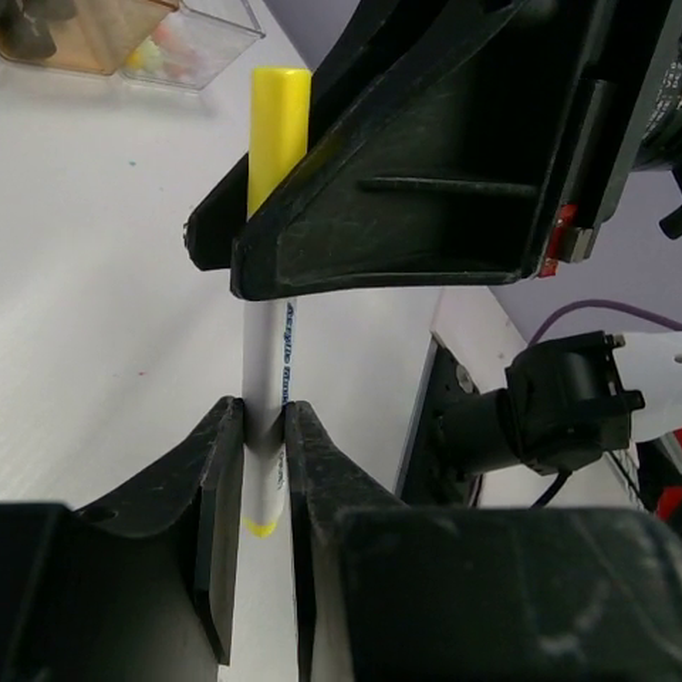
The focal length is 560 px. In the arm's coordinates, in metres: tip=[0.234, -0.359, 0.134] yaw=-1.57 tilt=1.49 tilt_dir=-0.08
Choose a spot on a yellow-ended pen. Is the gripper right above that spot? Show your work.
Yellow-ended pen: at (280, 91)
Going straight down, the gripper lands at: (56, 507)
Gap right in the image ≈ -0.043 m (measured in the arm's xy plane; from this camera angle, the point appears right of the landing spot)
Gap up in the image ≈ 0.041 m
Image right, in the arm's axes = (cos(yaw), sin(yaw)) = (cos(-1.57), sin(-1.57)) = (0.001, -1.000)
Image up, in the arm's axes = (-sin(yaw), cos(yaw)) = (1.000, 0.001)
Move = gap right · image right + gap up · image up = -0.043 · (0.001, -1.000) + 0.041 · (1.000, 0.001) = (0.041, 0.043) m
Goal = tip + move = (0.234, -0.359) + (0.041, 0.043) = (0.275, -0.316) m
Length of the move = √(0.041² + 0.043²) = 0.059 m
Lined up (within 0.02 m)? 0.059 ≥ 0.02, so no
